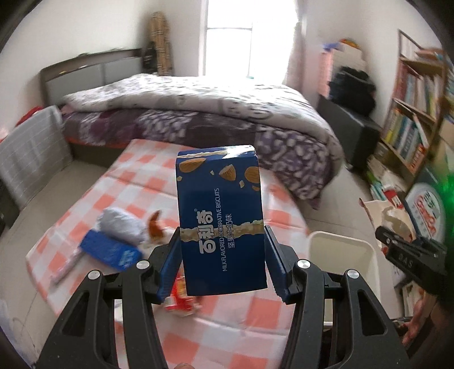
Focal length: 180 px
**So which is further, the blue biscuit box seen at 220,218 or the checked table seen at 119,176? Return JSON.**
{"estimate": "checked table"}

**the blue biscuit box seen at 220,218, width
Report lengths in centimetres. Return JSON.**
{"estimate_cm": 5.3}

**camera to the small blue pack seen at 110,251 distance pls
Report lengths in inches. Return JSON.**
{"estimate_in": 10.5}

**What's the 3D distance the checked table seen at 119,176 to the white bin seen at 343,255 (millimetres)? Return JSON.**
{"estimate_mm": 696}

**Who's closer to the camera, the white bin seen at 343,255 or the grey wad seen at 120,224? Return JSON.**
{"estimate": "grey wad"}

